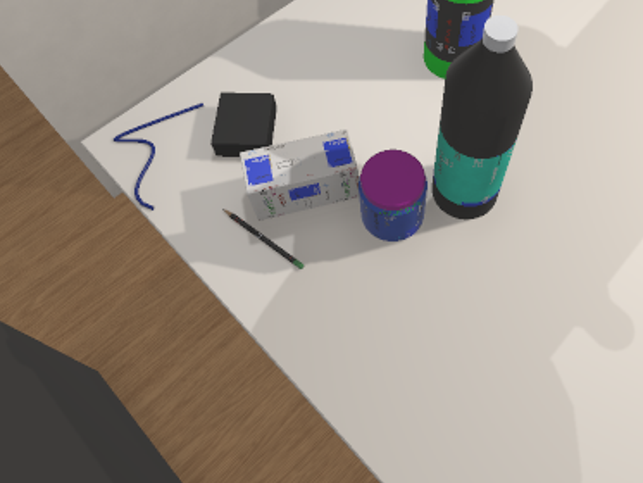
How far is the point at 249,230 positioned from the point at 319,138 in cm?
14.7

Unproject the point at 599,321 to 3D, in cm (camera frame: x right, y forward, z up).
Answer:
(33.2, 72.5, -9.7)

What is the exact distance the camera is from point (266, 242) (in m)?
0.803

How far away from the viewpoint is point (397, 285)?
0.770 meters

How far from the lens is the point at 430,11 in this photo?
2.601ft

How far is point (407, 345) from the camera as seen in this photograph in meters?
0.740

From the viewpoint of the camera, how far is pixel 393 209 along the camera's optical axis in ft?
2.328

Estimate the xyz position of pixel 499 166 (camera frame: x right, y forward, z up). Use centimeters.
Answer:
(19.8, 67.7, 8.3)

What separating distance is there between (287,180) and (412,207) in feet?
0.506

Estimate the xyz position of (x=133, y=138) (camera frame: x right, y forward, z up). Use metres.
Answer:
(-0.251, 0.885, 0.141)

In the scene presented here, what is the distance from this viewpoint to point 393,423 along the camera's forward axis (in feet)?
2.327

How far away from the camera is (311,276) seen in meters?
0.786

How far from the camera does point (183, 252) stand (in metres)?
0.816

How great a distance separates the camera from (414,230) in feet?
2.550
